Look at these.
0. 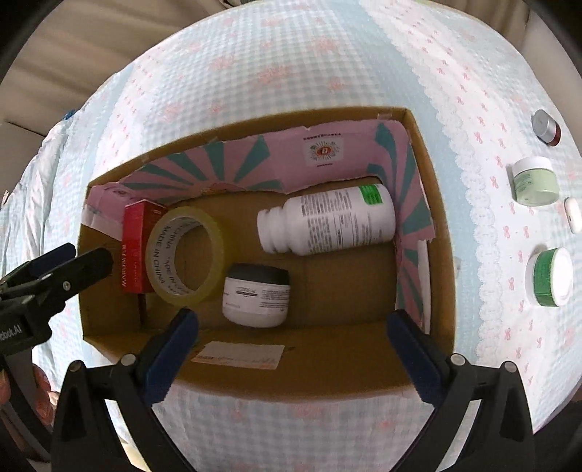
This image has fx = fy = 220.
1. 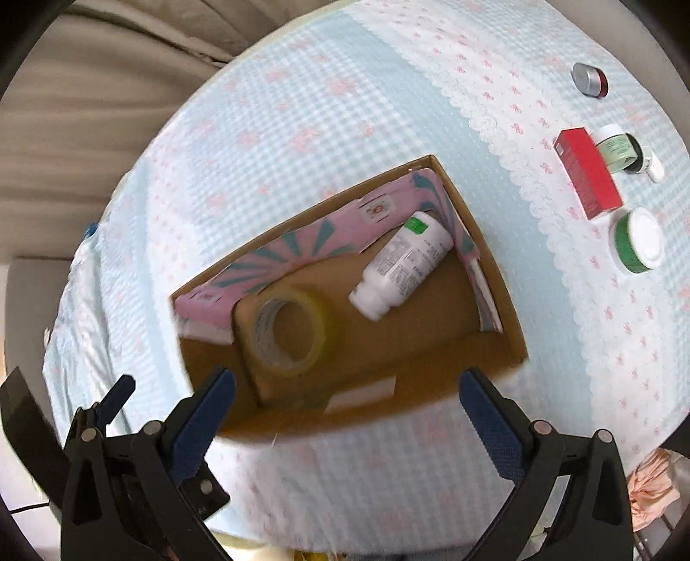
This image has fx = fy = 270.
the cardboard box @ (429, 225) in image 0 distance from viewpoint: 10.5 cm
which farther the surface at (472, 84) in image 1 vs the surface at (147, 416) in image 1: The surface at (147, 416) in image 1
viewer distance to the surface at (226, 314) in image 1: 32.4 cm
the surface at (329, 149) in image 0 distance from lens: 14.8 cm
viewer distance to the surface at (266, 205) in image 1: 32.7 cm
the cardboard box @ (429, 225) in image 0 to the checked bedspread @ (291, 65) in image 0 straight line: 27.7 cm
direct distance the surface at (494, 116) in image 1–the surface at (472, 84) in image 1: 6.0 cm
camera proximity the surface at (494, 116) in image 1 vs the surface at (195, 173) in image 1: The surface at (494, 116) in image 1
